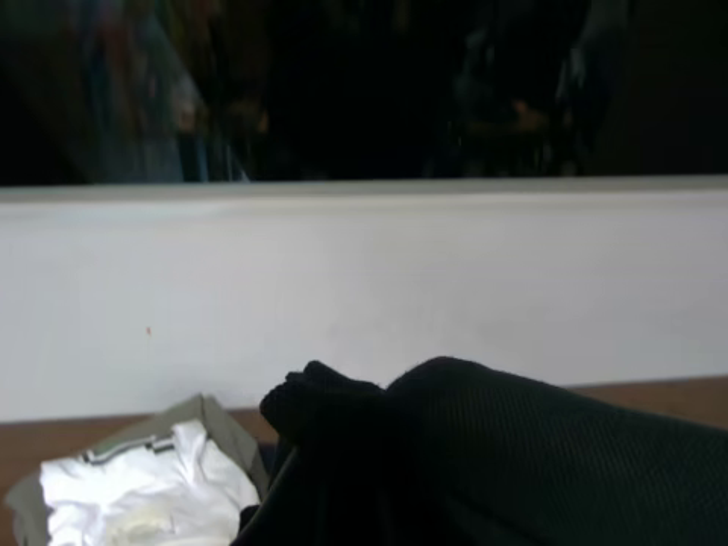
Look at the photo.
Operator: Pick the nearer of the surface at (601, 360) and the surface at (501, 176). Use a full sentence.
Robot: The surface at (601, 360) and the surface at (501, 176) differ in depth, and the closer of them is the surface at (501, 176).
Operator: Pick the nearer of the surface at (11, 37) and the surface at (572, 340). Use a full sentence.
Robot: The surface at (11, 37) and the surface at (572, 340) differ in depth, and the closer of them is the surface at (11, 37).
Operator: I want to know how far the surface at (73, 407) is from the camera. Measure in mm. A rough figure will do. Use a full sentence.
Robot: Seen from the camera, the surface at (73, 407) lies at a depth of 779 millimetres.
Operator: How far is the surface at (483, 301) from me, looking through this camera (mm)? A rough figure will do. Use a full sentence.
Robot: From where the picture was taken, the surface at (483, 301) is about 783 millimetres away.
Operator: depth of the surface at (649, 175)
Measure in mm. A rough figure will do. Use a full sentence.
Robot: The z-distance from the camera to the surface at (649, 175) is 794 millimetres.
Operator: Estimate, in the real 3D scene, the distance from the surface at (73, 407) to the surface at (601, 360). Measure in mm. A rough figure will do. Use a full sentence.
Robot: The Euclidean distance from the surface at (73, 407) to the surface at (601, 360) measures 902 millimetres.
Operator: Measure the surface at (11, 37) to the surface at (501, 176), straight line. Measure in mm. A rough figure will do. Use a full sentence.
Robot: In the real scene, the surface at (11, 37) and the surface at (501, 176) are separated by 681 millimetres, point to point.
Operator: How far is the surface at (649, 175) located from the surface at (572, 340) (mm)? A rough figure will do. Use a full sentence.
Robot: The Euclidean distance from the surface at (649, 175) to the surface at (572, 340) measures 296 millimetres.
